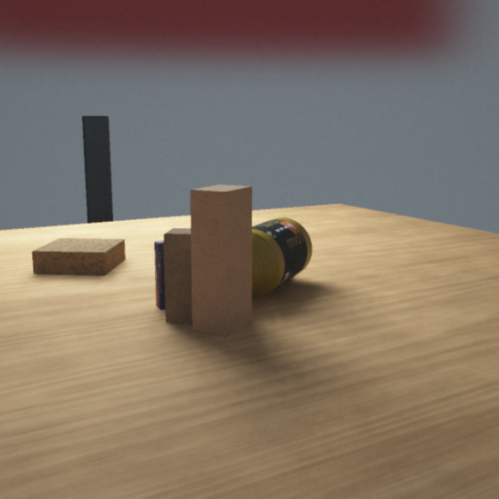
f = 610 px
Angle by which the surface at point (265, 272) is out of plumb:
2°
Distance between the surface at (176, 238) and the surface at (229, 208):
56 millimetres
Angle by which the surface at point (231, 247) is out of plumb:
0°
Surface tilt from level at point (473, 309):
0°
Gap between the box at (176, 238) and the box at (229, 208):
7 millimetres
